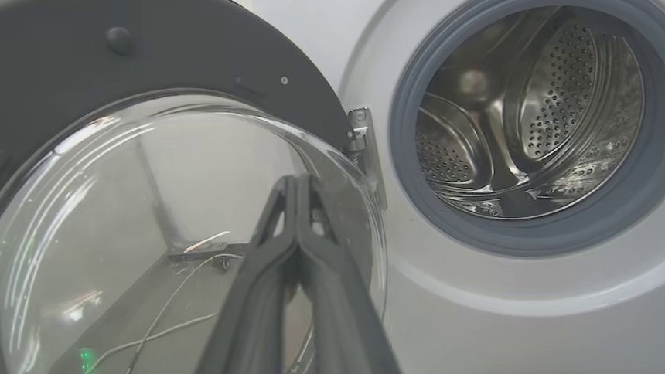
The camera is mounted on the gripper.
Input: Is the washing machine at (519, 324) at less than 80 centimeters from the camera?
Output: Yes.
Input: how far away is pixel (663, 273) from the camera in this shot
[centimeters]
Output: The camera is 48.2 centimeters from pixel (663, 273).
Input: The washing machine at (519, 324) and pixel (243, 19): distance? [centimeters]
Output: 52.2 centimeters or so.
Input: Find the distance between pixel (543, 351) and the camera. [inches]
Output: Around 21.7 inches.
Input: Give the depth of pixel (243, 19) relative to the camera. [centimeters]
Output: Looks like 29.5 centimeters.
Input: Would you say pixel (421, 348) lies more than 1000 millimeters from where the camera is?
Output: No.
